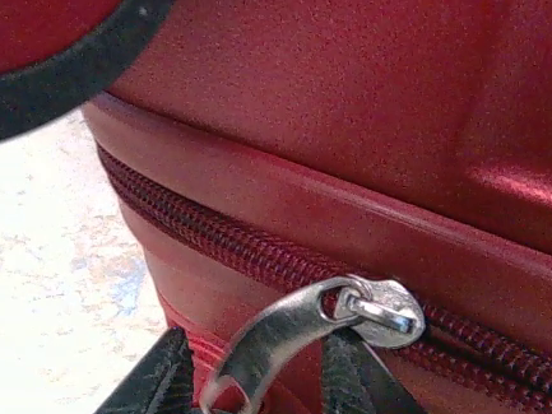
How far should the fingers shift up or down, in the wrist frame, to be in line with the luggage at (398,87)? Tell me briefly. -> Roughly 48 mm up.
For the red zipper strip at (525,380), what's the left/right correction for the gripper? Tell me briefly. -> I'd say 48 mm to the right.
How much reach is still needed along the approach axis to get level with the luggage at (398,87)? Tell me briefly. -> About 12 mm, forward only.
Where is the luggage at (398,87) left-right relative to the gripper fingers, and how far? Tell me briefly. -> It's 23 mm to the right.
